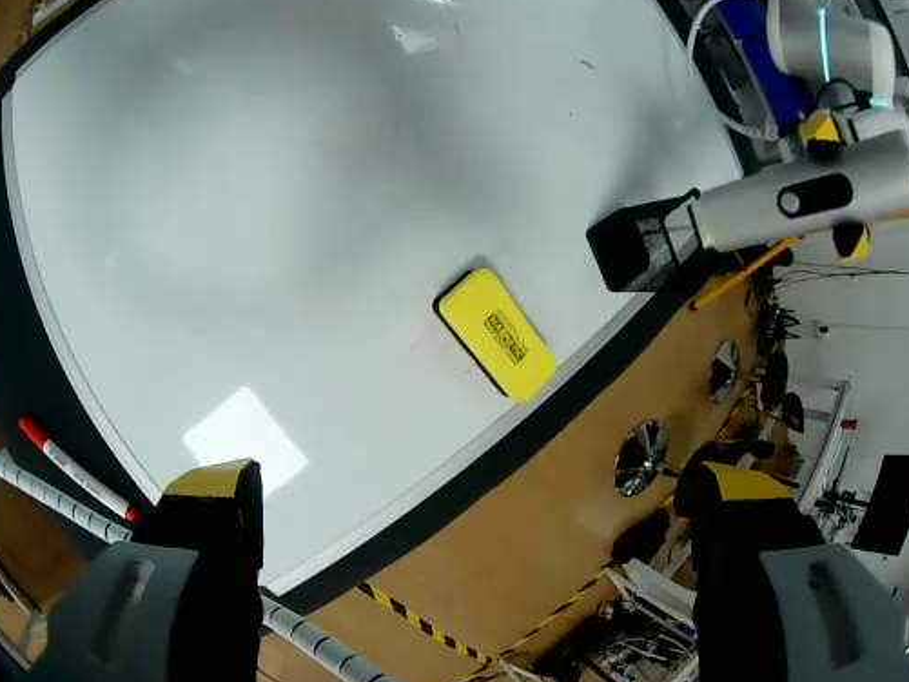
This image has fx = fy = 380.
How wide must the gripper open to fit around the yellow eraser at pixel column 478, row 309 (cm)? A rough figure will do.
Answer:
5
